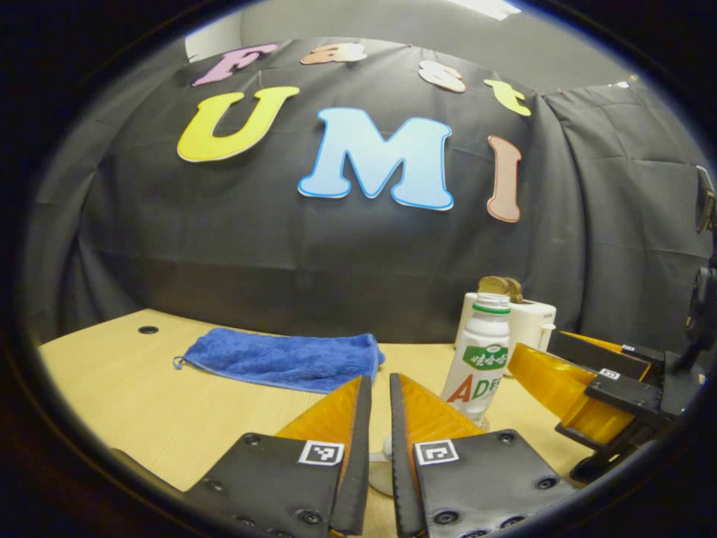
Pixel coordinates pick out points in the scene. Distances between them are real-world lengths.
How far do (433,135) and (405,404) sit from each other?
0.730 meters

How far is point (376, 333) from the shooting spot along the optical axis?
1.941ft

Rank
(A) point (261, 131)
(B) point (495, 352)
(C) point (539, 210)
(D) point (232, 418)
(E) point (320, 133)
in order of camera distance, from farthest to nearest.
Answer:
(C) point (539, 210) → (E) point (320, 133) → (A) point (261, 131) → (D) point (232, 418) → (B) point (495, 352)

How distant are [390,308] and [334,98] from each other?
747mm

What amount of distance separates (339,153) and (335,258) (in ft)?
1.044

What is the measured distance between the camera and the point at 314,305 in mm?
573

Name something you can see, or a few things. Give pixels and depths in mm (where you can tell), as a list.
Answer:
- blue towel (282, 359): 386 mm
- bottle (485, 367): 185 mm
- wooden table (144, 403)

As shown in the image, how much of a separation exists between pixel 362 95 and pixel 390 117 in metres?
0.147

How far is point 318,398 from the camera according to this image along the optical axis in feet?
1.062

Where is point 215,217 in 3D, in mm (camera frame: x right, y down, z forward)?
(-377, -154, 526)

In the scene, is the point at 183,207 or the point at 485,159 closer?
the point at 183,207

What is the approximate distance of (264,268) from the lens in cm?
55.4

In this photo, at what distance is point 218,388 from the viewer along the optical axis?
0.944ft

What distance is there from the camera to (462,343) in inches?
8.21

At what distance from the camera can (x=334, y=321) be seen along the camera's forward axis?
580 mm

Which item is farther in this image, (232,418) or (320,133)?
(320,133)

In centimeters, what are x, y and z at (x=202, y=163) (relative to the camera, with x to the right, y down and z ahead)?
(-45.2, -33.9, 50.0)

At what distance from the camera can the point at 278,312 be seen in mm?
568
